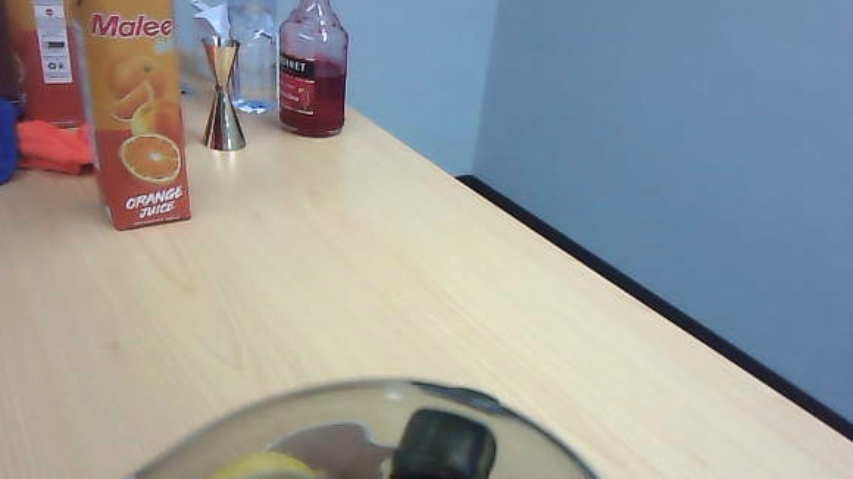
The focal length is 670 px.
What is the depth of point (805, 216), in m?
1.532
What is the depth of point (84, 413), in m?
0.447
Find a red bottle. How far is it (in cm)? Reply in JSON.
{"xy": [313, 38], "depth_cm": 84.4}
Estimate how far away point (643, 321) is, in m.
0.635
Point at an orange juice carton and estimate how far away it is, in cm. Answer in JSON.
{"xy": [124, 27], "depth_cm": 54.6}
